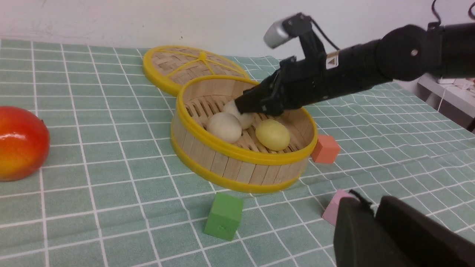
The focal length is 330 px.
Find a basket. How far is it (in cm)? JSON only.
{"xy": [246, 168], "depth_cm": 42.8}
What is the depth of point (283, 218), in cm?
43.0
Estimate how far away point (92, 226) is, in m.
0.345
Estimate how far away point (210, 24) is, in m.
0.770
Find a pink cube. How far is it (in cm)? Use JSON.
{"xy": [330, 212], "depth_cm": 44.0}
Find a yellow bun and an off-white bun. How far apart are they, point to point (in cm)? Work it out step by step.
Yellow bun: pixel (272, 134), depth ≈ 48.9 cm
Off-white bun: pixel (223, 127), depth ≈ 46.0 cm
Offset across the image ≈ 7.1 cm
Depth offset = 48.9 - 46.0 = 2.9 cm
Straight-line distance = √(offset across the image² + depth offset²) = √(7.1² + 2.9²) = 7.7 cm
